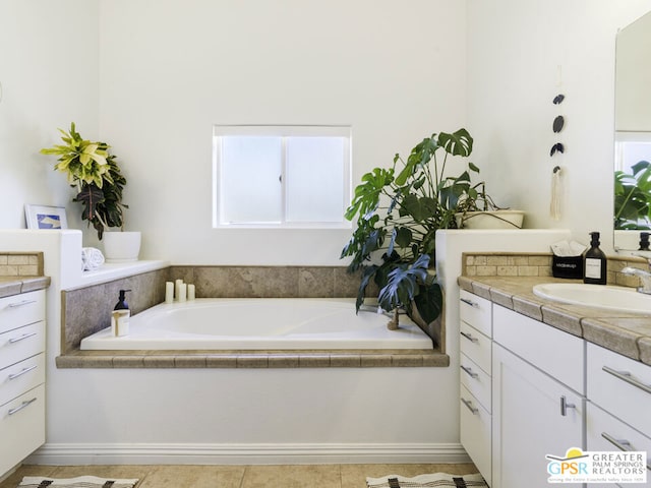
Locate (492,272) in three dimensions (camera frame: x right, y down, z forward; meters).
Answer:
(0.76, 0.13, 1.64)

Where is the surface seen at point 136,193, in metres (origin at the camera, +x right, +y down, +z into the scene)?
(-1.37, -0.37, 2.61)

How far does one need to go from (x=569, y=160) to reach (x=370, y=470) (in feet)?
5.50

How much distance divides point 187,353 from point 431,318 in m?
1.12

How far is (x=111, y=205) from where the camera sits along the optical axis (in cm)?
241

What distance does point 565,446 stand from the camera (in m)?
0.92

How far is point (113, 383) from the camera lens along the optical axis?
160 cm

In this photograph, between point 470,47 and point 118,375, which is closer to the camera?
point 118,375

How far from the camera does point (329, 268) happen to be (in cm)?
261

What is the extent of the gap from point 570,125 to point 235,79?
2.10 metres

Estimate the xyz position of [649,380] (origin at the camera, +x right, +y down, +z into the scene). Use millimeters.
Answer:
(607, 256, 674)

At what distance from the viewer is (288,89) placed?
8.49ft

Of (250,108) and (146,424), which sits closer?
(146,424)

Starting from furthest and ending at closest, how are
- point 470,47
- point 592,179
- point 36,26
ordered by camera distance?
point 470,47 → point 36,26 → point 592,179

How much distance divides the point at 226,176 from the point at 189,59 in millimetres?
858

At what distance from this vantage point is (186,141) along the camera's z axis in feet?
8.55

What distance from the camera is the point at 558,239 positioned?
5.43ft

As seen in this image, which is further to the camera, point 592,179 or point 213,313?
point 213,313

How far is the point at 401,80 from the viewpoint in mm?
2596

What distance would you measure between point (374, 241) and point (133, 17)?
2367 millimetres

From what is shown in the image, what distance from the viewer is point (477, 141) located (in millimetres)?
2504

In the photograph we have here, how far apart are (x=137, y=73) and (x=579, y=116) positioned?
2.76 m

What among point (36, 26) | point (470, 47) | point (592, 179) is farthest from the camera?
point (470, 47)
